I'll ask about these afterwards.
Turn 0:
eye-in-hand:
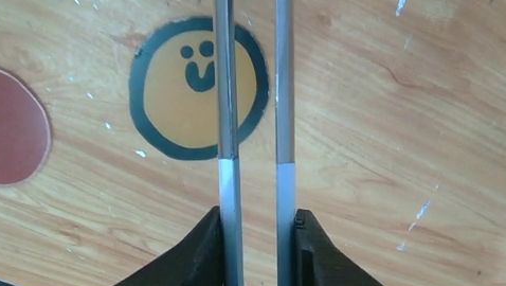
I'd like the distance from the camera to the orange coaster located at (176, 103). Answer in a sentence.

In camera coordinates, the orange coaster located at (176, 103) has a depth of 28.4 centimeters.

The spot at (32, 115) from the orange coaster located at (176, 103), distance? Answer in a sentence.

The distance of the spot at (32, 115) from the orange coaster located at (176, 103) is about 9.0 centimeters.

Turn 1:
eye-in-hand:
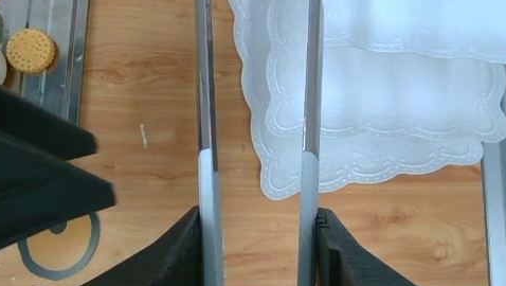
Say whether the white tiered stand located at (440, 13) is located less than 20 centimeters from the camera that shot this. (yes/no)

no

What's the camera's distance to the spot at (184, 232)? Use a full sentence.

The camera's distance to the spot at (184, 232) comes out to 11.6 centimeters.

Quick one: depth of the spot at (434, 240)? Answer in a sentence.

From the viewpoint of this photo, the spot at (434, 240) is 48.7 centimeters away.

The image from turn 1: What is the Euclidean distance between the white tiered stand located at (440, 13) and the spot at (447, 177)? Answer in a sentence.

The distance separating the white tiered stand located at (440, 13) and the spot at (447, 177) is roughly 30.2 centimeters.

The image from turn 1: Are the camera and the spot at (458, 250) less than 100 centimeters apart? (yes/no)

yes

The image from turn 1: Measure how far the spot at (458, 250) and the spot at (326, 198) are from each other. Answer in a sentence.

distance from the spot at (458, 250) to the spot at (326, 198) is roughly 15.8 centimeters

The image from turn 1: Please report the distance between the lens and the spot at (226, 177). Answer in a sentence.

The spot at (226, 177) has a depth from the camera of 49.4 centimeters.

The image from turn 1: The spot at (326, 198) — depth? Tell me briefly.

The depth of the spot at (326, 198) is 49.3 centimeters.

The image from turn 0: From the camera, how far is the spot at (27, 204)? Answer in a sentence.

As far as I can tell, the spot at (27, 204) is 31.3 centimeters from the camera.

